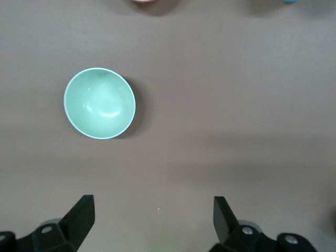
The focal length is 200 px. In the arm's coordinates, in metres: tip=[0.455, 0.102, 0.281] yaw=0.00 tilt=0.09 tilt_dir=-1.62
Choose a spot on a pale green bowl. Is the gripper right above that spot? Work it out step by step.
Pale green bowl: pixel (100, 103)
Going straight down, the gripper lands at: (163, 127)
Gap right in the picture ≈ -0.134 m
Gap up in the picture ≈ 0.054 m
Picture right, in the arm's axes = (cos(yaw), sin(yaw)) = (cos(0.00), sin(0.00)) = (1.000, 0.000)
Picture up, in the arm's axes = (-sin(yaw), cos(yaw)) = (0.000, 1.000)
Move = gap right × picture right + gap up × picture up = -0.134 × (1.000, 0.000) + 0.054 × (0.000, 1.000) = (-0.134, 0.054) m
New position = tip + move = (0.455, 0.102) + (-0.134, 0.054) = (0.321, 0.156) m
Length of the move = √((-0.134)² + 0.054²) = 0.144 m
Lined up (within 0.02 m)? 0.144 ≥ 0.02, so no
